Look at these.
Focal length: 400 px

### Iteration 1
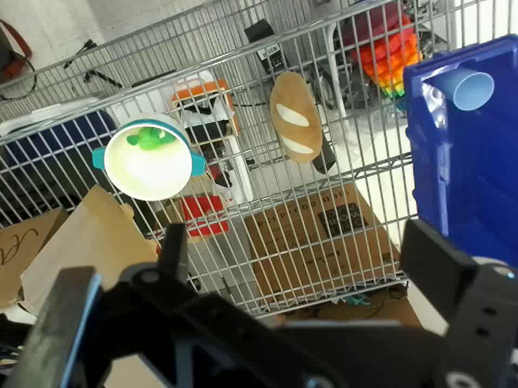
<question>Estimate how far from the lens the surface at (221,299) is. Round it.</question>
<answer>Approximately 10 centimetres.</answer>
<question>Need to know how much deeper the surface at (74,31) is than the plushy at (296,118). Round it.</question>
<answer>Approximately 59 centimetres.</answer>

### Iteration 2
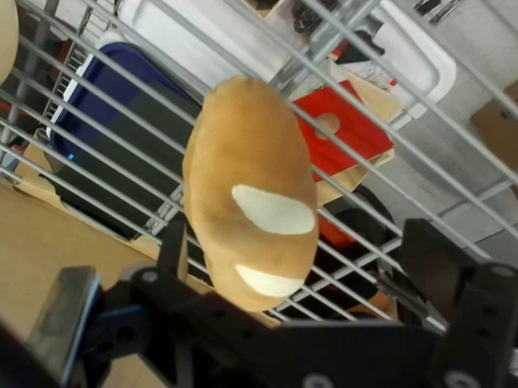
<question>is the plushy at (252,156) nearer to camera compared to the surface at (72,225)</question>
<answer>Yes.</answer>
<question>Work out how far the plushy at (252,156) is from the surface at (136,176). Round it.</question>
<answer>Approximately 11 centimetres.</answer>
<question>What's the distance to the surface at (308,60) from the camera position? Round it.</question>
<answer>Approximately 19 centimetres.</answer>
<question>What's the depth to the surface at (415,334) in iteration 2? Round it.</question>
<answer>Approximately 10 centimetres.</answer>
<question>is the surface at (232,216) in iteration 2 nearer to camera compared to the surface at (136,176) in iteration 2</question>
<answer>Yes.</answer>
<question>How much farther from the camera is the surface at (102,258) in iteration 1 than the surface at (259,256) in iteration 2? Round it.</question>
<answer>43 centimetres.</answer>
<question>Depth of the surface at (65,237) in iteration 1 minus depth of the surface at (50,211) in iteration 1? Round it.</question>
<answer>Approximately -13 centimetres.</answer>
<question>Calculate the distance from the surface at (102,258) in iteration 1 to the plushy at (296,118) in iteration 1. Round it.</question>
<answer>Approximately 36 centimetres.</answer>
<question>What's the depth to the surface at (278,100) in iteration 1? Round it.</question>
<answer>Approximately 56 centimetres.</answer>
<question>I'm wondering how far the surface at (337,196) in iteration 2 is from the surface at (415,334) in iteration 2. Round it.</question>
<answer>Approximately 15 centimetres.</answer>
